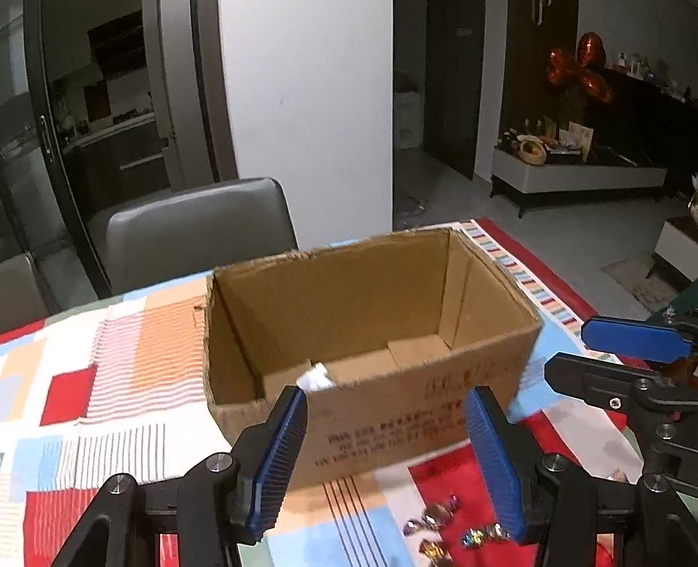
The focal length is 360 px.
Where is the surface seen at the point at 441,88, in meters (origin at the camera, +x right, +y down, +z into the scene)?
(0.775, -1.737, 2.793)

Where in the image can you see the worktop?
(67, 431)

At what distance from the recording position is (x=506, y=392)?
26.6 centimetres

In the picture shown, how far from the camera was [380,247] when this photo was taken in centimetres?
32.7

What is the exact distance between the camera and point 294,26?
0.970 metres

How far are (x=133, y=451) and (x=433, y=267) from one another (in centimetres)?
38.3

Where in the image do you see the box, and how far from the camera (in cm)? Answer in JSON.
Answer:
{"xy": [390, 419], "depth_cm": 23.8}

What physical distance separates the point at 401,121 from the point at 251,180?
9.867 feet

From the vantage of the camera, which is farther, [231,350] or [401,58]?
[401,58]

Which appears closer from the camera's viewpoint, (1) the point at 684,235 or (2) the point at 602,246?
(1) the point at 684,235

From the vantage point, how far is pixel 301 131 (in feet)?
3.955

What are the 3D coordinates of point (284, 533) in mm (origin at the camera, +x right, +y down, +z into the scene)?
(-61, 212, 253)

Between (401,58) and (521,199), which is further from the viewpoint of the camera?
(401,58)

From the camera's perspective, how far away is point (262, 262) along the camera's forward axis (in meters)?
0.308

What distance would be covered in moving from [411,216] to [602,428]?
1537mm

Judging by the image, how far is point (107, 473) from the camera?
0.290 metres

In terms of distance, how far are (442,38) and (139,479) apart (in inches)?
131.85

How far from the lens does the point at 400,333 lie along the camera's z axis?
1.313 ft

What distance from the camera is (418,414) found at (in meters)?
0.243
